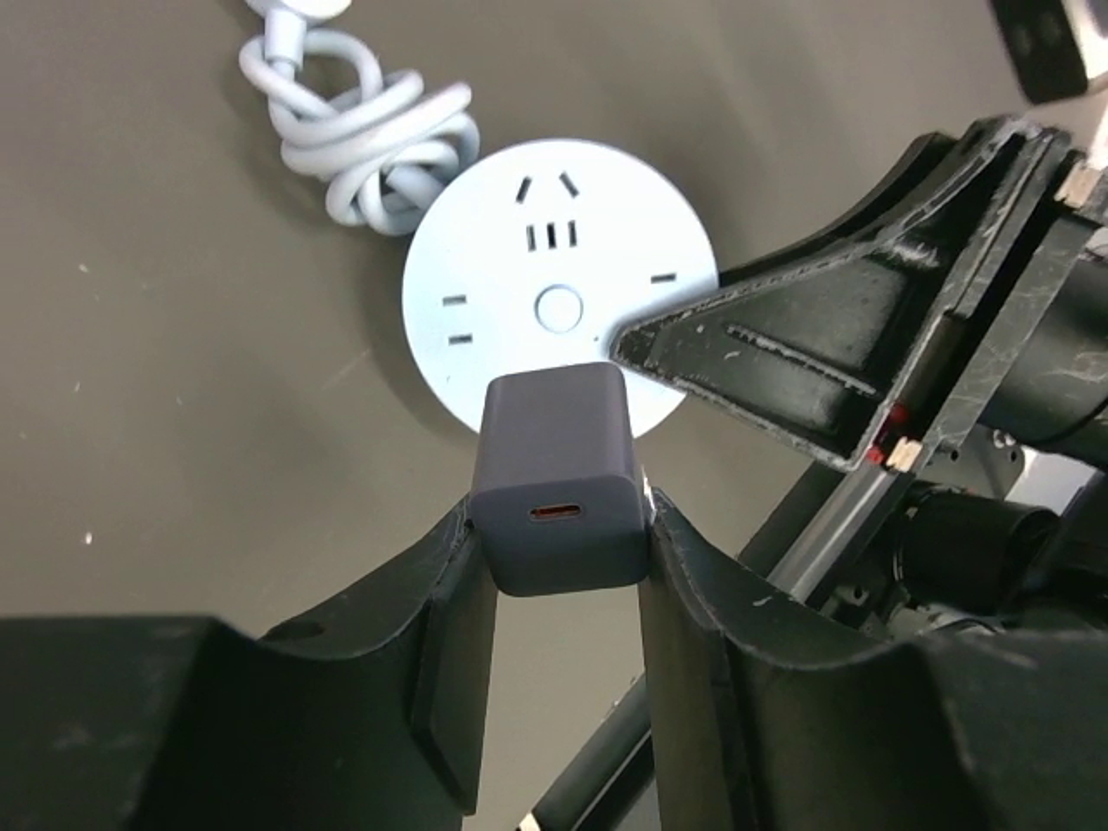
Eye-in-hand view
Rebuilding this photo as paper cutout layers, should the round white socket be placed behind the grey plug? -> Yes
In a NumPy image array indexed as img[row, col] with row 0 at the top, is the row index of the round white socket larger than that of the grey plug? -> No
In a camera coordinate system whose z axis points into the scene, would the round white socket sit at a higher z than the grey plug? -> Yes
Scanning upward from the bottom edge of the image, which of the round white socket or the grey plug do you hit first? -> The grey plug
